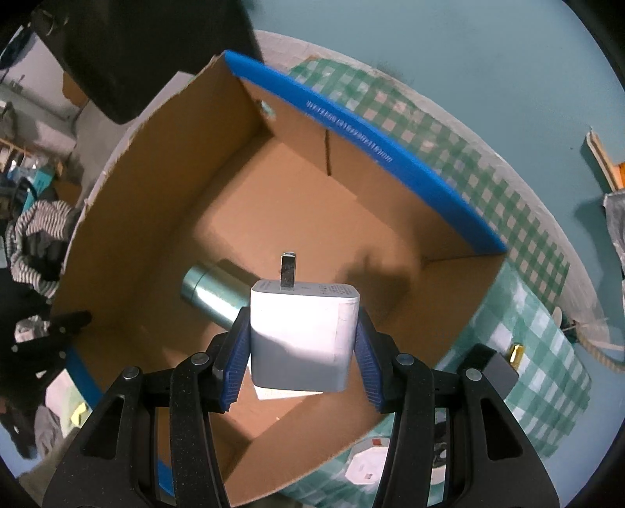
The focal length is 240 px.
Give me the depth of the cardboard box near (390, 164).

about 124 millimetres

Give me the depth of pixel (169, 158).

about 166 millimetres

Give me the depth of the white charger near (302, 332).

about 99 millimetres

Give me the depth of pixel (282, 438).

about 164 millimetres

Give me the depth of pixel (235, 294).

about 184 millimetres

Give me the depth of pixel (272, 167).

about 230 millimetres

